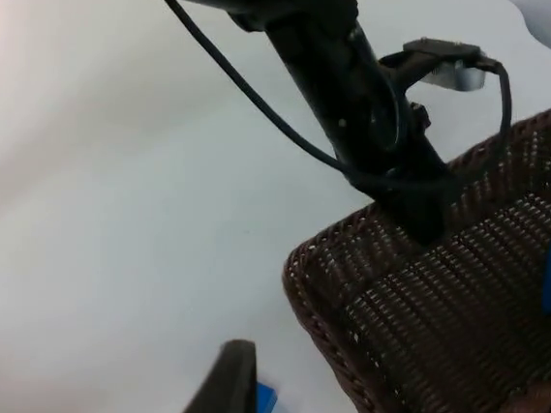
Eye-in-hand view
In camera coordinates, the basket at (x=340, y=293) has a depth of 19.5 inches.
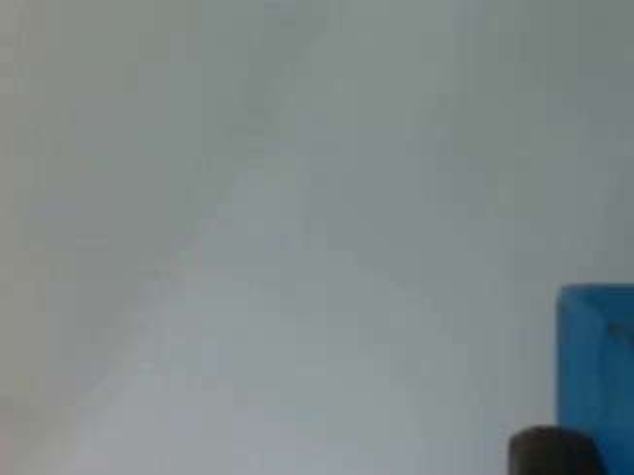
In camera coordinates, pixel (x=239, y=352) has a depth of 13.3 inches.
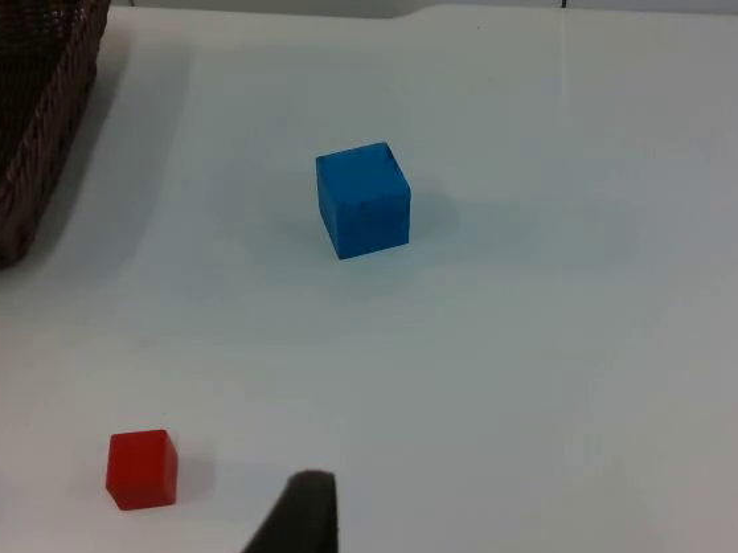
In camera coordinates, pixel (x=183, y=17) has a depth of 29.0 inches.
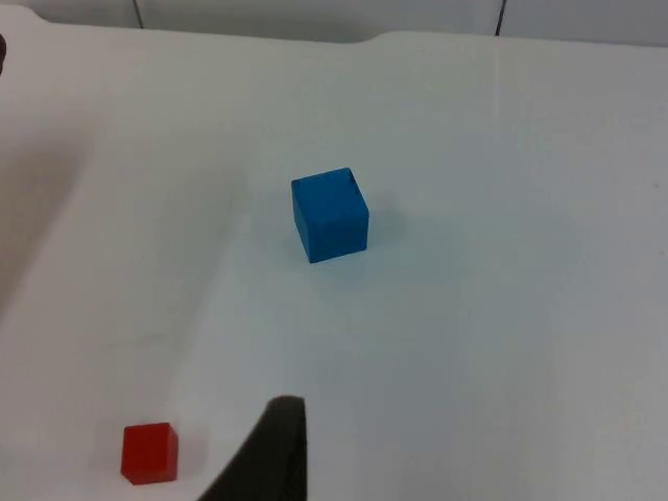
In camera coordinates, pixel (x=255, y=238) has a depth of 20.9 inches.
